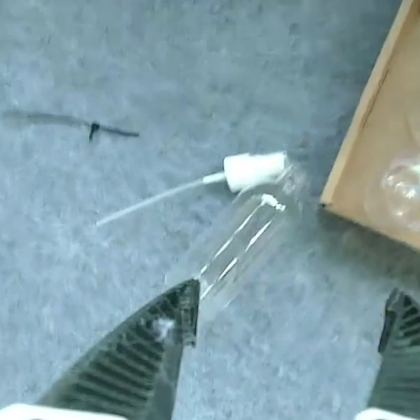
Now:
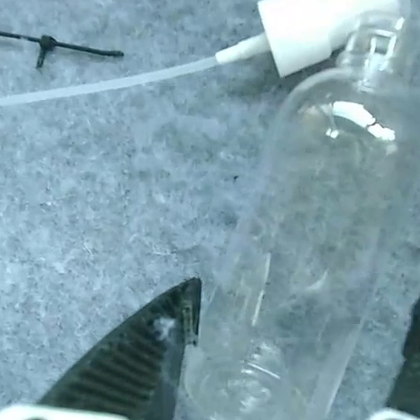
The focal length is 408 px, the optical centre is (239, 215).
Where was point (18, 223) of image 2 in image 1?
[78, 223]
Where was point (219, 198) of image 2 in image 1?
[191, 208]
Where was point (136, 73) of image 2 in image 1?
[146, 144]
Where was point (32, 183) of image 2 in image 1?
[86, 201]
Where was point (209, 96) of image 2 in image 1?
[184, 158]
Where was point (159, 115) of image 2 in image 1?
[159, 166]
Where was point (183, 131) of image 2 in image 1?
[172, 175]
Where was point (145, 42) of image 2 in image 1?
[151, 128]
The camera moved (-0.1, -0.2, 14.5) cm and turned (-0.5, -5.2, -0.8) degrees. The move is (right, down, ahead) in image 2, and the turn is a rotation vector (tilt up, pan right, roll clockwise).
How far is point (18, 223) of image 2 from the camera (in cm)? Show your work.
Same point in image 1: (78, 223)
Lens distortion: small
Without the rotation = (78, 223) rotated by (0.5, 5.2, 0.8) degrees = (119, 217)
Parallax in x = 119 - 18 = 101 px
Pixels from centre = 119 - 239 = -120 px
Depth = (focal length * move right - pixels from centre * move ahead) / parallax = (408 * (-0.1) - (-120) * 14.5) / 101 = (-40.8 - (-1740)) / 101 = 1699.2 / 101 = 16.8 cm
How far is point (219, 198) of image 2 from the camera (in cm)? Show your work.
Same point in image 1: (191, 208)
Lens distortion: small
Without the rotation = (191, 208) rotated by (0.5, 5.2, 0.8) degrees = (228, 204)
Parallax in x = 228 - 219 = 9 px, too small to triangulate
Depth by eye ≈ 14.1 cm
